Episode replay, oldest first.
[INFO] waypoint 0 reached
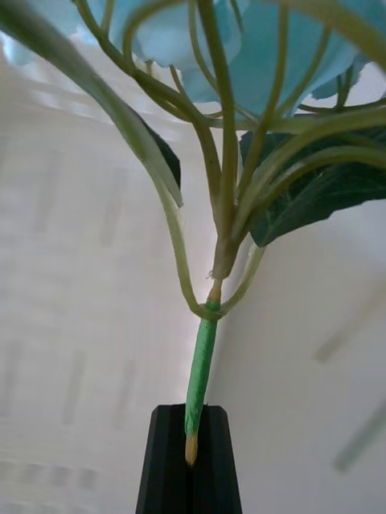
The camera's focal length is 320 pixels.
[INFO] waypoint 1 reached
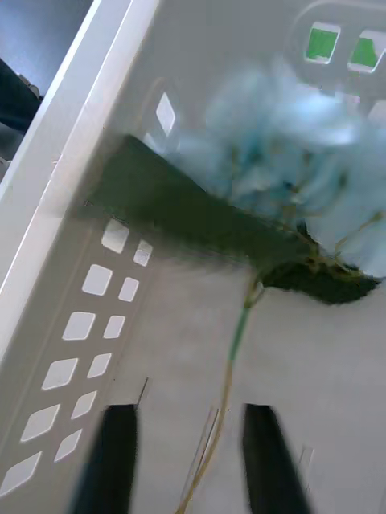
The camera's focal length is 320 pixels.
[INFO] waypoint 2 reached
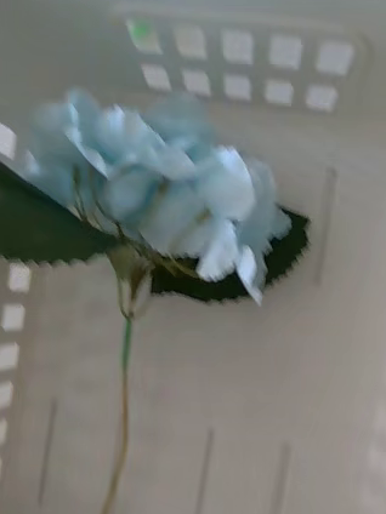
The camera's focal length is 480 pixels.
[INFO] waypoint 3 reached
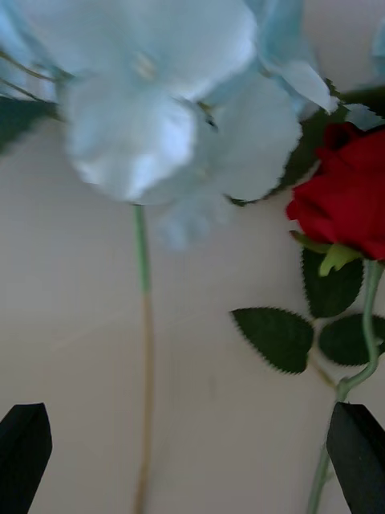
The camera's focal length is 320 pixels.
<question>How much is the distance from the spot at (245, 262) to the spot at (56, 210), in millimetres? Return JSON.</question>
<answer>{"estimate_mm": 114}</answer>
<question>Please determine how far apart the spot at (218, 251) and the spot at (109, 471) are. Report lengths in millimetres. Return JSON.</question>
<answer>{"estimate_mm": 156}</answer>
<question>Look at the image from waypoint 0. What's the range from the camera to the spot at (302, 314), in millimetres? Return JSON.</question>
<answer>{"estimate_mm": 346}</answer>
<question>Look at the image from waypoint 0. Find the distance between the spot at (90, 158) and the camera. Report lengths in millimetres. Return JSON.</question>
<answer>{"estimate_mm": 287}</answer>
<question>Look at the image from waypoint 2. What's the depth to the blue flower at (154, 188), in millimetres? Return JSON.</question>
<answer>{"estimate_mm": 235}</answer>
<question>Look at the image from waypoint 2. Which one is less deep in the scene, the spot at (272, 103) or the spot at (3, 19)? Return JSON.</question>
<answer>{"estimate": "spot at (3, 19)"}</answer>
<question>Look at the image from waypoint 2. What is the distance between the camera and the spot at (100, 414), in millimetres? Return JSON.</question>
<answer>{"estimate_mm": 310}</answer>
